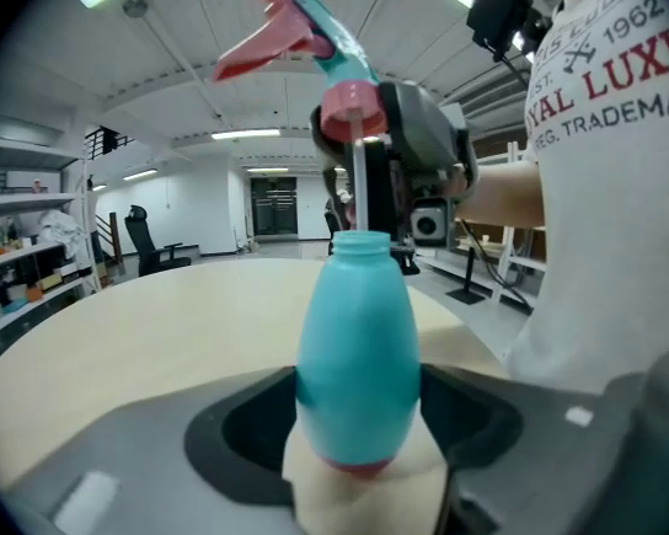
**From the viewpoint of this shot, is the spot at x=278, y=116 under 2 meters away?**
no

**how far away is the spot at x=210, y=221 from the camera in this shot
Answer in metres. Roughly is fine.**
Close to 4.7 meters.

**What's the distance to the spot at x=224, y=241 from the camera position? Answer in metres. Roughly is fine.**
It's roughly 4.9 meters from the lens.

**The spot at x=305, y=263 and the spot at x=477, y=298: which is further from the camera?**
That would be the spot at x=477, y=298.

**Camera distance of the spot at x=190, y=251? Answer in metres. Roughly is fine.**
It's 4.4 meters away.

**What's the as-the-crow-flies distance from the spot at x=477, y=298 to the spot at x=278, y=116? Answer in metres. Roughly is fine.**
Estimated: 4.4 meters.

